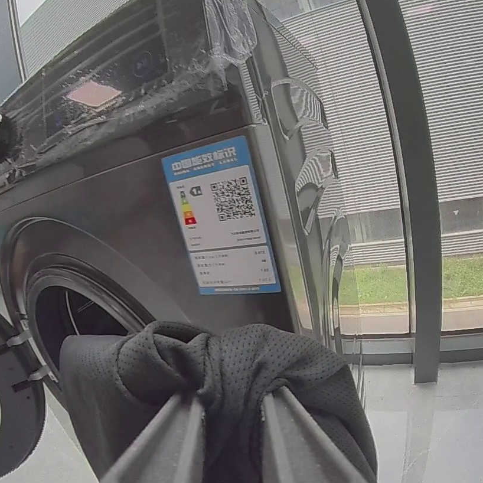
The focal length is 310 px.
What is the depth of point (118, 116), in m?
0.21
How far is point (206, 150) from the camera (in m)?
0.20
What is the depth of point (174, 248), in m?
0.24
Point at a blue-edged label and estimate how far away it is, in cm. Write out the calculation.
Position in the image: (214, 187)
Edge pixels: (203, 147), (237, 293)
Size in pixels = sqrt((237 - 203)^2 + (293 - 147)^2) = 150 px
Physical size: about 10.7 cm
Distance from the camera = focal length * physical size / size in pixels = 310 * 10.7 / 150 = 22.1 cm
